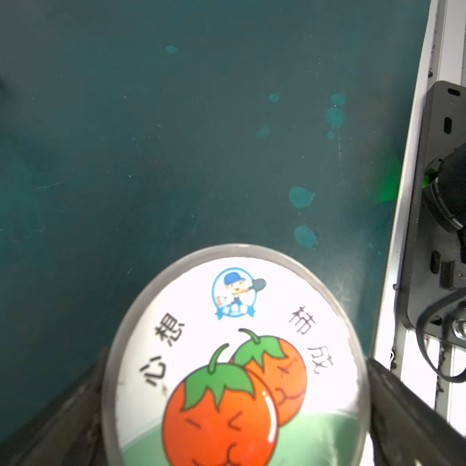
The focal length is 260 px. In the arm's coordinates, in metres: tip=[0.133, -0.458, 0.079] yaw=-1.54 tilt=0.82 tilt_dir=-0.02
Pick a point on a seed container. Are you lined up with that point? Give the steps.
Seed container: pixel (234, 363)
Going straight down, the gripper lands at: (239, 373)
Error right in the picture ≈ -0.003 m
Error up in the picture ≈ 0.005 m
Picture right, in the arm's axes = (cos(yaw), sin(yaw)) = (cos(-1.54), sin(-1.54)) = (0.031, -1.000)
Picture up, in the arm's axes = (-sin(yaw), cos(yaw)) = (1.000, 0.031)
Move = error right × picture right + error up × picture up = -0.003 × (0.031, -1.000) + 0.005 × (1.000, 0.031) = (0.005, 0.003) m
Goal = tip + move = (0.133, -0.458) + (0.005, 0.003) = (0.138, -0.455) m
Length of the move = √(0.005² + 0.003²) = 0.006 m
Lined up (within 0.02 m)? 0.006 < 0.02, so yes
